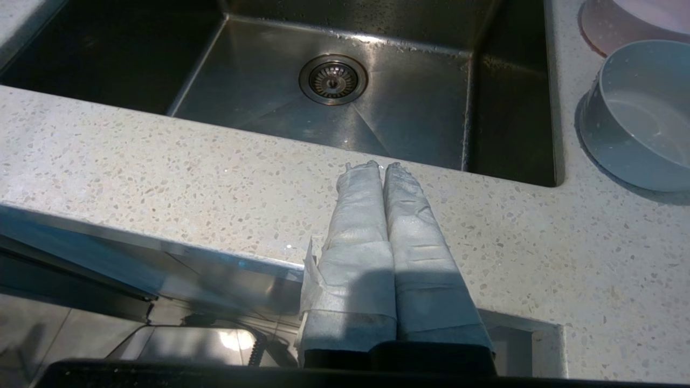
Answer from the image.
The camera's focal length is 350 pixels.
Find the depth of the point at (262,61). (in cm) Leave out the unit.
62

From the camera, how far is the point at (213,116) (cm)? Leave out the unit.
56

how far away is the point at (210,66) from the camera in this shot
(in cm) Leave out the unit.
61

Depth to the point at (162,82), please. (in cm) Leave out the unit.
52

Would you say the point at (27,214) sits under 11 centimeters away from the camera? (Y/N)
N

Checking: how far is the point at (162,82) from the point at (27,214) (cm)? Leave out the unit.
33

